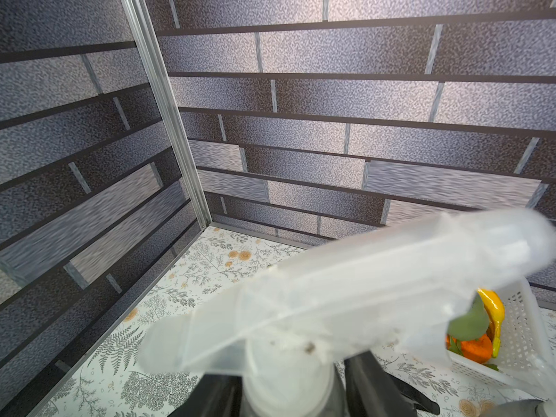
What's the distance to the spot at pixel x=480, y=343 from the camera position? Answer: 0.437 metres
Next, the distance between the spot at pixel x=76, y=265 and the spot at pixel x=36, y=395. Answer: 0.260 metres
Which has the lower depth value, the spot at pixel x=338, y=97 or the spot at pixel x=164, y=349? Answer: The spot at pixel x=164, y=349
